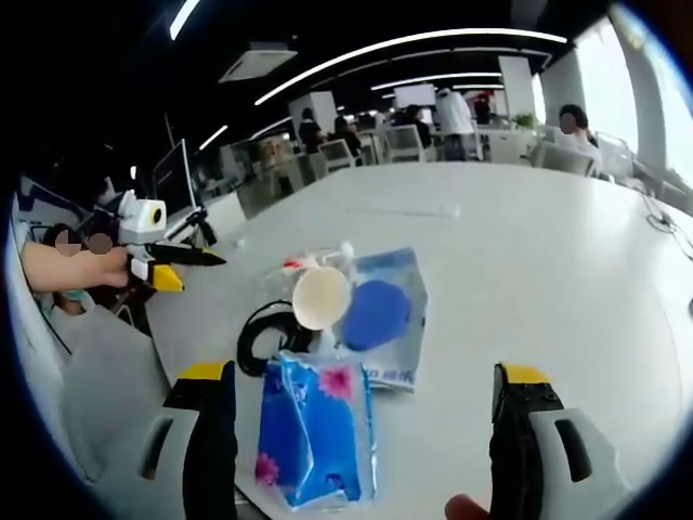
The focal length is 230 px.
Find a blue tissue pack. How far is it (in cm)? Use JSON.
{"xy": [314, 430], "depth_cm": 14.7}
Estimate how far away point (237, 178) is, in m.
4.436
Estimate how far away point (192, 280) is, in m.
0.518
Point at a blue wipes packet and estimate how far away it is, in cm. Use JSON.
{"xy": [381, 311], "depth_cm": 27.9}
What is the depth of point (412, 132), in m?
2.314
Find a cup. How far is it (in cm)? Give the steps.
Location: (322, 297)
Opposite edges: (292, 298), (350, 298)
Size in pixels = 350 - 292 = 58 px
Physical size ≈ 6.8 cm
Depth = focal length × physical size / size in pixels = 230 × 6.8 / 58 = 27.0 cm
